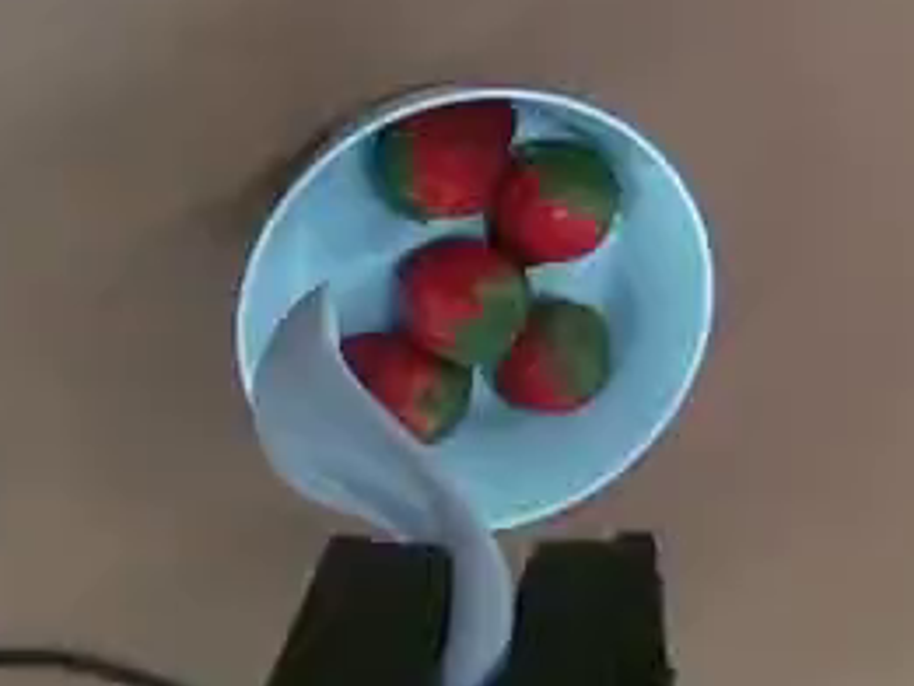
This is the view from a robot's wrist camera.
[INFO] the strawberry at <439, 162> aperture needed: 1.3in
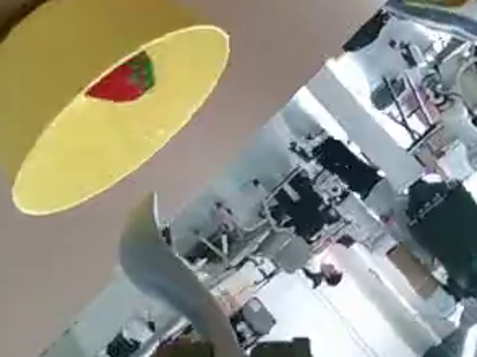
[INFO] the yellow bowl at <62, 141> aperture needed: 3.8in
